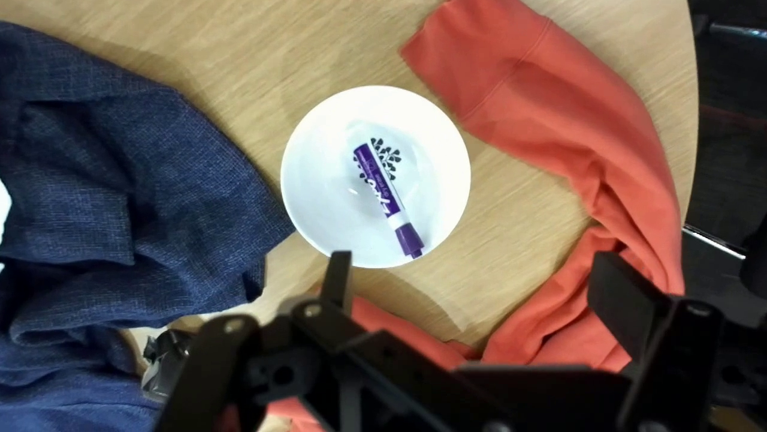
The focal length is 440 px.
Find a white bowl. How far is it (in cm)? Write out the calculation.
Position in the image: (317, 161)
Endpoints: (280, 177), (470, 177)
Span in the image = 470 - 280 = 190 px
Real span ≈ 14.7 cm
Depth = focal length * real span / span in the image = 440 * 14.7 / 190 = 34.0 cm
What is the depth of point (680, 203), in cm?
43.5
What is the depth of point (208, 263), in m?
0.404
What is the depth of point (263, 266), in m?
0.436
